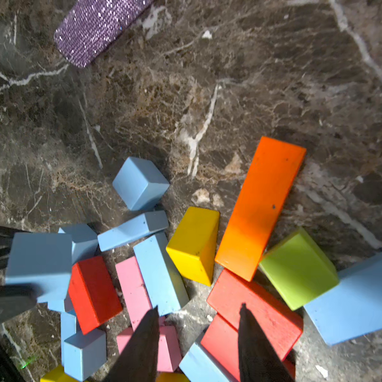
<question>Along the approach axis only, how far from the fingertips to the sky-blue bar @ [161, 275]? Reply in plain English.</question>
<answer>Approximately 7.1cm.</answer>
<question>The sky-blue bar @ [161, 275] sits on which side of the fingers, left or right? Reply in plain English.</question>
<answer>That's left.</answer>
